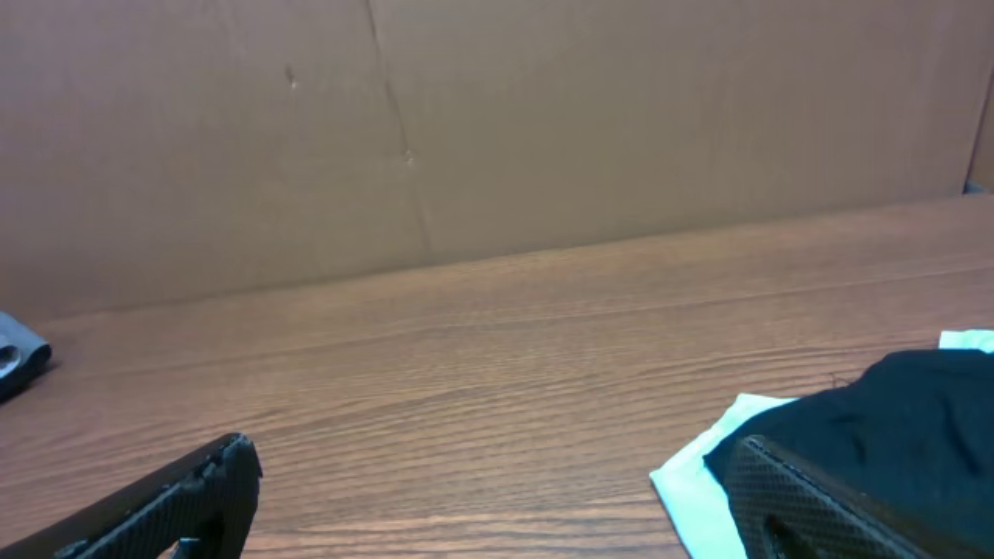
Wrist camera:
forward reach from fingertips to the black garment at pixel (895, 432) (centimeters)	16.0
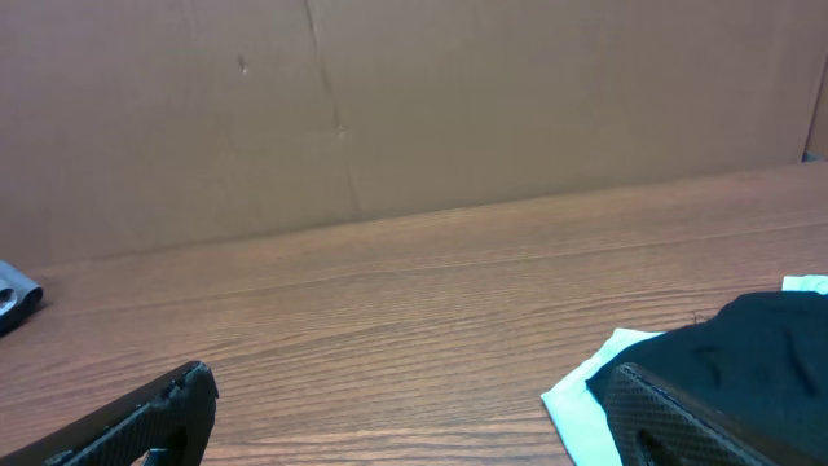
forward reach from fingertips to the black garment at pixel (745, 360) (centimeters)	16.0
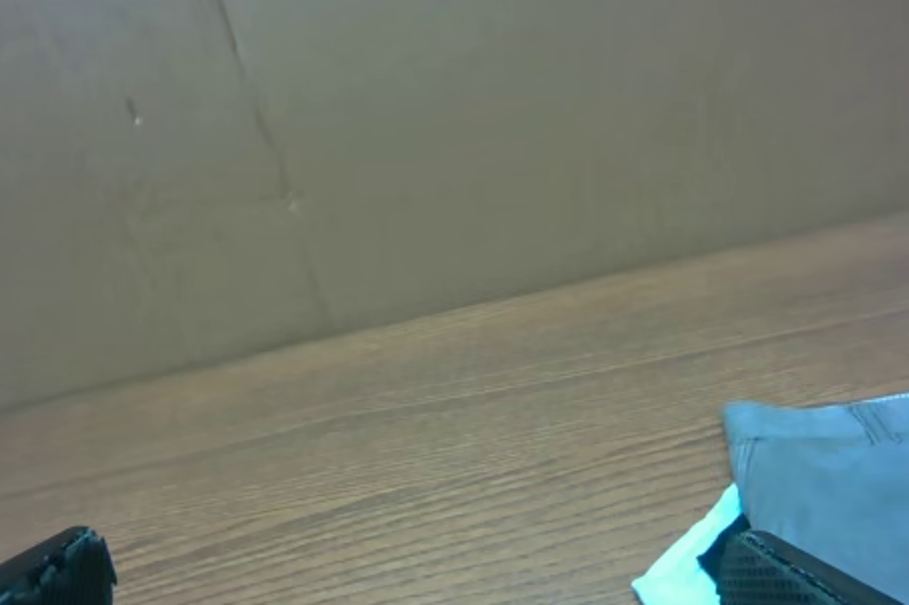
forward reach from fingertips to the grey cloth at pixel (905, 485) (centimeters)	18.2
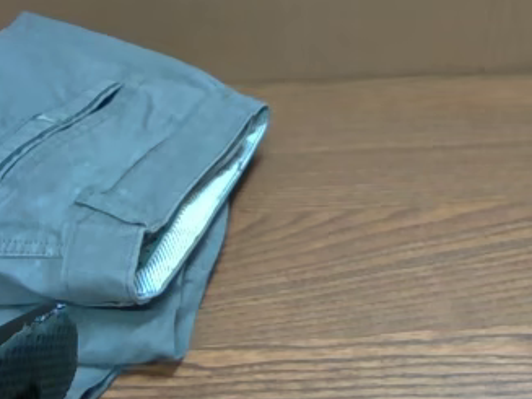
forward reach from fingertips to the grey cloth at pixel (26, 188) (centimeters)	19.0
